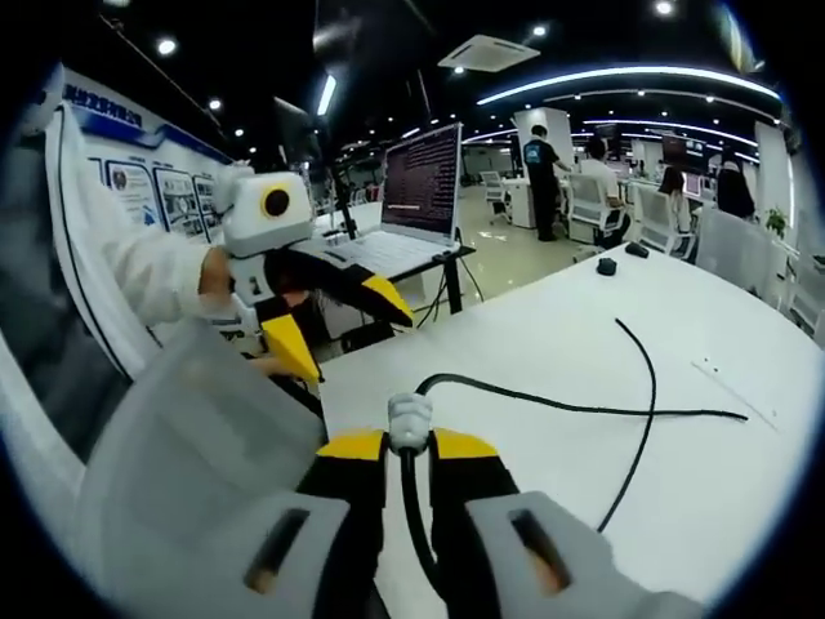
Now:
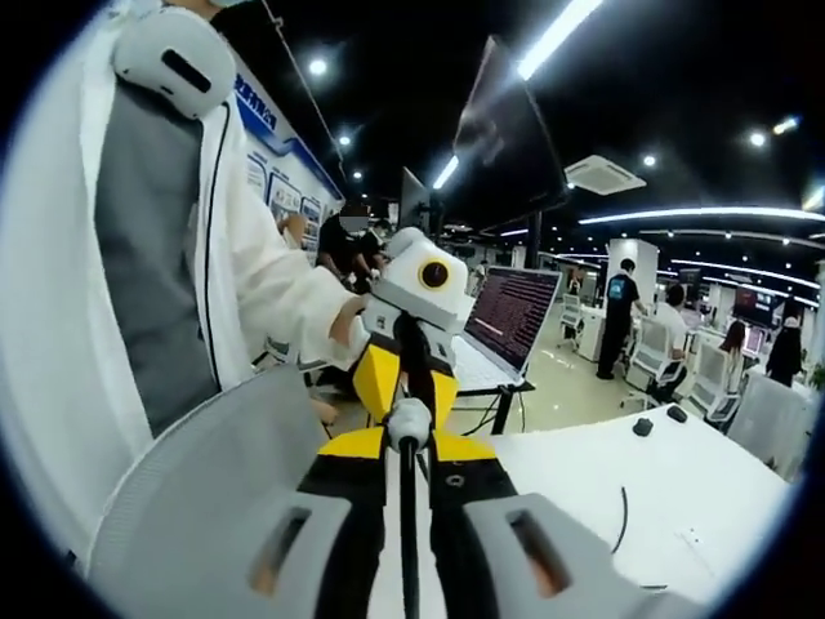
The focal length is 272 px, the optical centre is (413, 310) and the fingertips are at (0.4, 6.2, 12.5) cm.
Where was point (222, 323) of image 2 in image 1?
[109, 313]
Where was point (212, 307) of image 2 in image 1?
[92, 301]
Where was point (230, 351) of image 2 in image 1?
[126, 337]
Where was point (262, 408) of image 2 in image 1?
[181, 382]
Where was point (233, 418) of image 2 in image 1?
[152, 405]
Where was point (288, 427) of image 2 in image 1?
[230, 397]
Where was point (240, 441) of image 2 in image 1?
[176, 429]
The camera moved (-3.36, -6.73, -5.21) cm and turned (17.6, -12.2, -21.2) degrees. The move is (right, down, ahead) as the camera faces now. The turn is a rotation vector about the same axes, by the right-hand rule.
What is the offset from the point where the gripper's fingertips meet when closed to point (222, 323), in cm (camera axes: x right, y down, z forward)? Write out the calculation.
Same point in image 1: (109, 313)
Lens distortion: too large to triangulate
Estimated depth ≈ 26.2 cm
Right of the camera ≈ -22.4 cm
Down from the camera ≈ 1.4 cm
Offset = (right, down, depth) - fingertips = (-22.4, 1.4, 26.2) - (0.4, 6.2, 12.5) = (-22.8, -4.8, 13.7) cm
Between the fingers? no
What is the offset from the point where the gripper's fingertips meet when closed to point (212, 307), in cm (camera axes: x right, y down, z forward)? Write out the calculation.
Same point in image 1: (92, 301)
Lens distortion: too large to triangulate
Estimated depth ≈ 24.6 cm
Right of the camera ≈ -22.7 cm
Down from the camera ≈ -0.4 cm
Offset = (right, down, depth) - fingertips = (-22.7, -0.4, 24.6) - (0.4, 6.2, 12.5) = (-23.1, -6.6, 12.1) cm
Between the fingers? no
